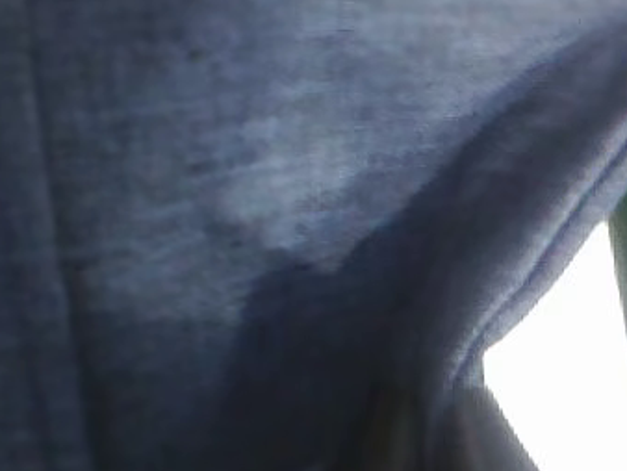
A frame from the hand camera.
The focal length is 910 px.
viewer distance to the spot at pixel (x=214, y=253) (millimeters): 120
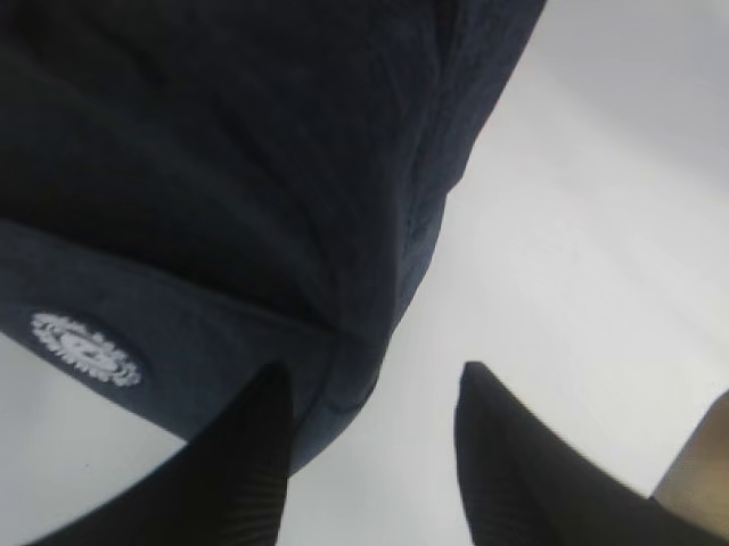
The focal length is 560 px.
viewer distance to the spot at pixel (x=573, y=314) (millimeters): 274
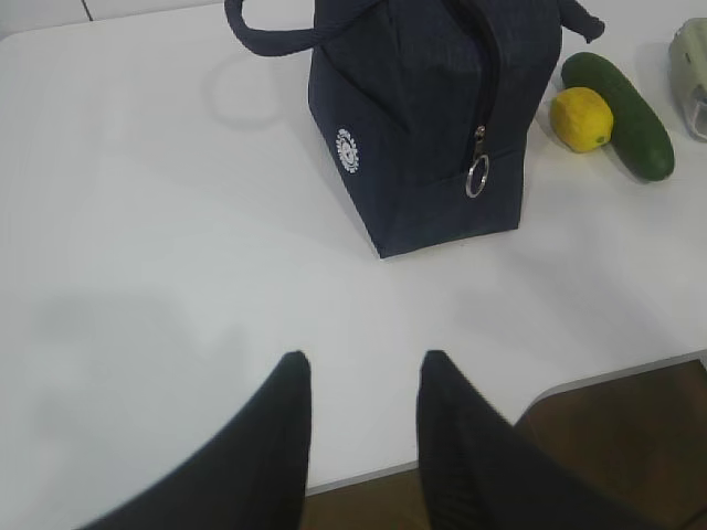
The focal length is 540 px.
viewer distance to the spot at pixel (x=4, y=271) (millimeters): 415
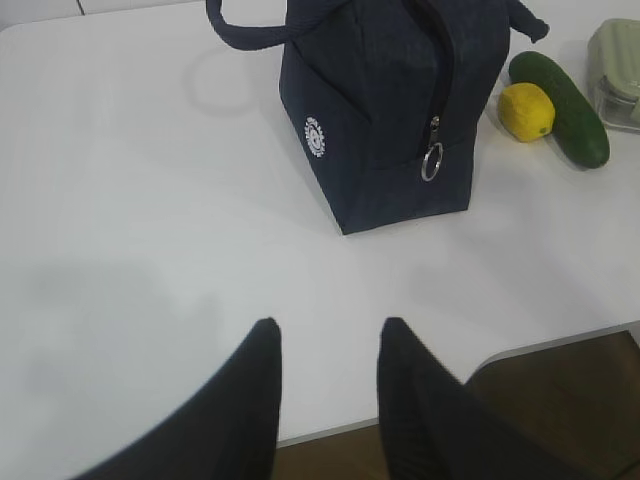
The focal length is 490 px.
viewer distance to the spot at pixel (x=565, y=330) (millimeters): 376
